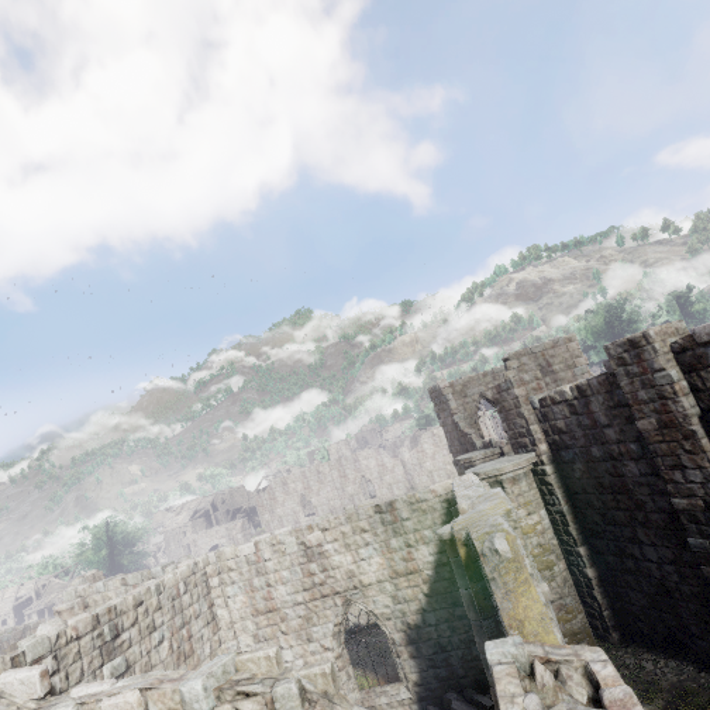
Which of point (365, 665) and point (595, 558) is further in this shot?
point (365, 665)

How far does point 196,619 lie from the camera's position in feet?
44.5

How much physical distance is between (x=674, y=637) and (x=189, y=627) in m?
13.8

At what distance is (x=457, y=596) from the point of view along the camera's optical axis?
13.6 m

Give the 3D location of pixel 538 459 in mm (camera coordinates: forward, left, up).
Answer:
(14820, -6016, -3551)

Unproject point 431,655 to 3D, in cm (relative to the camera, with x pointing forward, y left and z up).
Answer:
(1350, -238, -945)

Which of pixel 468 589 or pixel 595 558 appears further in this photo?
pixel 595 558

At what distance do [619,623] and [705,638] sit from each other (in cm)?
265

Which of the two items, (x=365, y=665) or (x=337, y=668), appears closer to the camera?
(x=337, y=668)

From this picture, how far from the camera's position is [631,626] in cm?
1319

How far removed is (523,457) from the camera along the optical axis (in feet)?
47.6

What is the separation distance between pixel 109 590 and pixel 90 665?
24.0 feet

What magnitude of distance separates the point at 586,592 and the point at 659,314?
58251 mm

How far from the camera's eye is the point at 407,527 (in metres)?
14.1

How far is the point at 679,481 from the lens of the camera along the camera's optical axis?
10.8 meters

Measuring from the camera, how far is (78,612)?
15661mm

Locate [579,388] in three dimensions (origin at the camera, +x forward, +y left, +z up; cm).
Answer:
(1333, -652, -106)

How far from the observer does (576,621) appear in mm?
13365

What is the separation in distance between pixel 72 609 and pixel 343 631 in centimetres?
1010

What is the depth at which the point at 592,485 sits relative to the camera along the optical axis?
1355 centimetres

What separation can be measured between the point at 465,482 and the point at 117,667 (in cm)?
1009

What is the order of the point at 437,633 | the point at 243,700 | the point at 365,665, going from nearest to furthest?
the point at 243,700 → the point at 437,633 → the point at 365,665

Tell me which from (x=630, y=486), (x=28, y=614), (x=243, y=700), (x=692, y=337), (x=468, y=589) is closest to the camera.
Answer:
(x=243, y=700)
